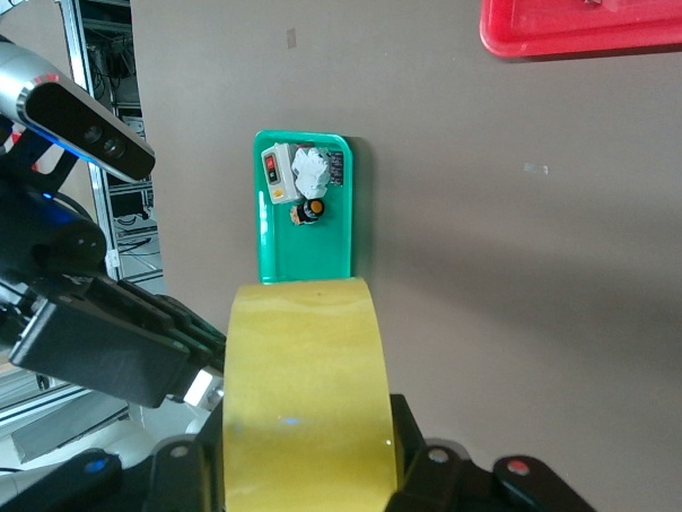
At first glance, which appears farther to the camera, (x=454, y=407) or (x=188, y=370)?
(x=454, y=407)

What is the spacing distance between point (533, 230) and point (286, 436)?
470 mm

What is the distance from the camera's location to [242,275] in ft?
3.45

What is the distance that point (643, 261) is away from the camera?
440 millimetres

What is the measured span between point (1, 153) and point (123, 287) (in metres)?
0.09

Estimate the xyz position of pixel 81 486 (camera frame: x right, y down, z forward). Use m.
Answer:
(-0.060, 0.054, 0.102)

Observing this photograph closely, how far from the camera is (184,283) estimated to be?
1.32 metres

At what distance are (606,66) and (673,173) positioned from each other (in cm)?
12.4

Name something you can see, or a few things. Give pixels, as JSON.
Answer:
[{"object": "yellow band", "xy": [306, 379]}]

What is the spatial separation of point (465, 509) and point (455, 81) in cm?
54.0

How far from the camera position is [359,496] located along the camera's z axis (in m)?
0.12

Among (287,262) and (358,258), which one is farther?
(287,262)

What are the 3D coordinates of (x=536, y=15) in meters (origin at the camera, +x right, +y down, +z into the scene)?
(0.209, -0.257, 0.458)

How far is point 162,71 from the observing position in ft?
3.73

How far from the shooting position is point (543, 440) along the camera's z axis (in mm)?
566

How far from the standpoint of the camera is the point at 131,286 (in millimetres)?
261

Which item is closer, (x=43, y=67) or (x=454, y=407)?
(x=43, y=67)

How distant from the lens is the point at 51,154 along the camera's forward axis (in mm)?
249
